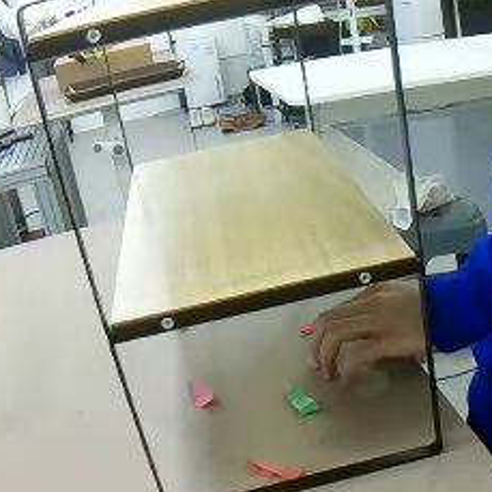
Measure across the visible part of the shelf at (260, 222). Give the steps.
True size ≈ 19.9 cm
Edges: (120, 256), (368, 196)
Apparent size = √((368 − 120)² + (256 − 196)²) = 255 px
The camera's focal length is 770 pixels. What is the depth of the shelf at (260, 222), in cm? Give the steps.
Depth = focal length × true size ÷ apparent size = 770 × 19.9 ÷ 255 = 60.1 cm
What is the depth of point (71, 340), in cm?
82.1
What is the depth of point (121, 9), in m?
0.41
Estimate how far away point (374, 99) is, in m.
1.85
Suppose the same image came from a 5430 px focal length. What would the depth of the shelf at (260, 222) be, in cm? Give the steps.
Depth = focal length × true size ÷ apparent size = 5430 × 19.9 ÷ 255 = 423.8 cm
